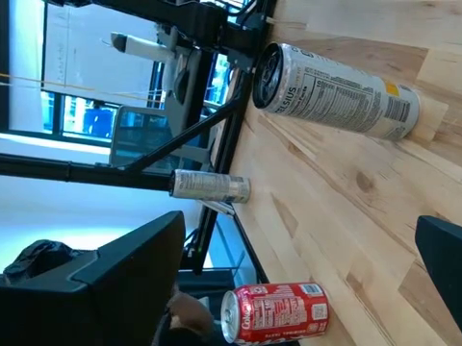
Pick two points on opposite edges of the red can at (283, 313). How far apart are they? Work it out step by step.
Actual span: about 12.8 cm
Edges: (221, 316), (327, 312)
Apparent span = sqrt((327 - 221)^2 + (316 - 312)^2) = 106 px
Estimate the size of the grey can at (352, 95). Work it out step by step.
Actual span: about 16.2 cm
Edges: (255, 73), (418, 111)
Apparent span = sqrt((418 - 255)^2 + (111 - 73)^2) = 167 px
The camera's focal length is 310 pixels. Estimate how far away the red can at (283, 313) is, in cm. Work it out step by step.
Distance from the camera = focal length * actual span / apparent span = 310 * 12.8 / 106 = 37.4 cm
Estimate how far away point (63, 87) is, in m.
2.691
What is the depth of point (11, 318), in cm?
4.3
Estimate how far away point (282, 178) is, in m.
0.545
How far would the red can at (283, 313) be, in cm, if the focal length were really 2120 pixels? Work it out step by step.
Distance from the camera = focal length * actual span / apparent span = 2120 * 12.8 / 106 = 256.0 cm
